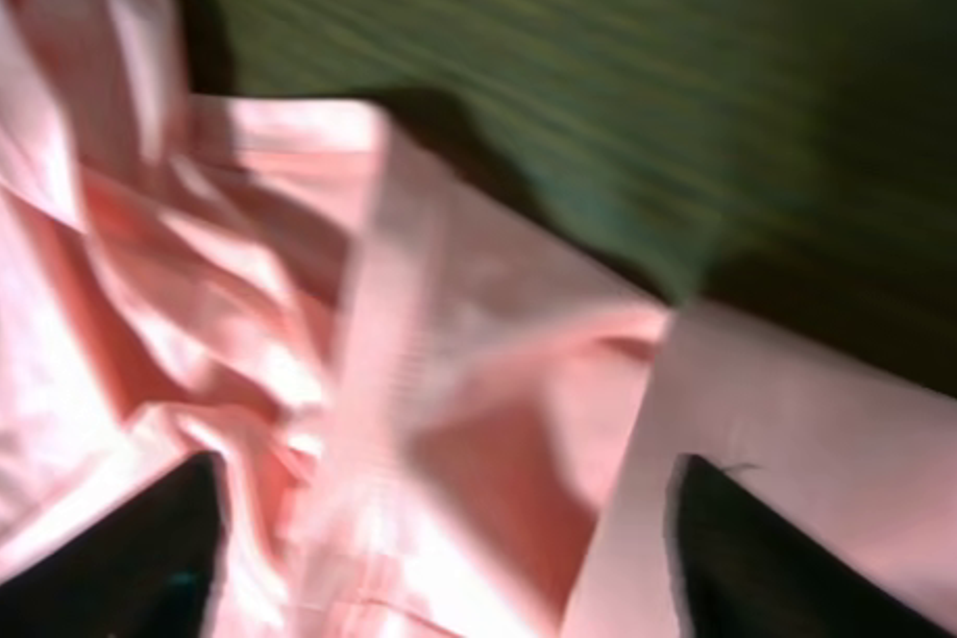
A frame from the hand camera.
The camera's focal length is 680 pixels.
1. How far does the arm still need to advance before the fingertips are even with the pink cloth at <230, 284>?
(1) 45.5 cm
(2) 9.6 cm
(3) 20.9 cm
(2) 9.6 cm
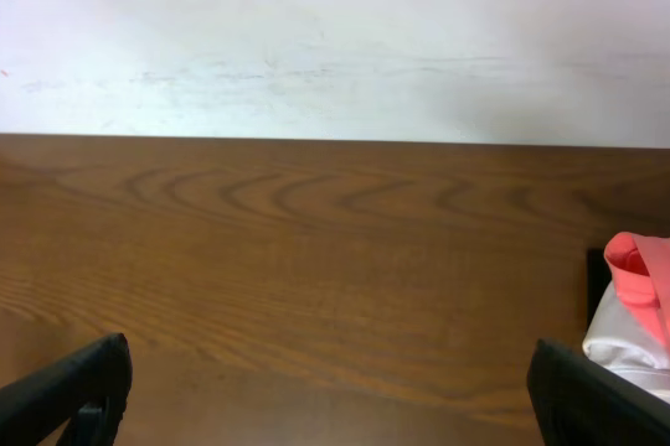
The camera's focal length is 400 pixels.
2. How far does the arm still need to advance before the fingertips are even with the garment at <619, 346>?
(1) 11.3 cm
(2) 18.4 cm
(2) 18.4 cm
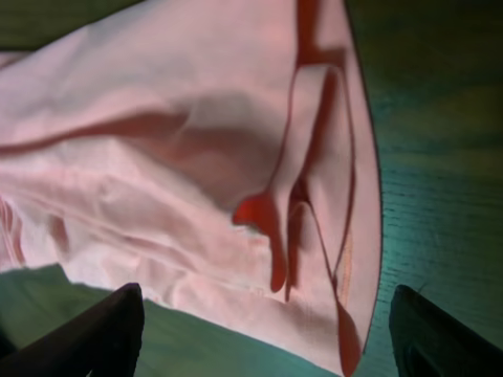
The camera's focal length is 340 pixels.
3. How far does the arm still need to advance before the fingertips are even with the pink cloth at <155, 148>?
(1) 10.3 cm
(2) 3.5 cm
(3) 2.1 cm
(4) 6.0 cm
(1) 10.3 cm
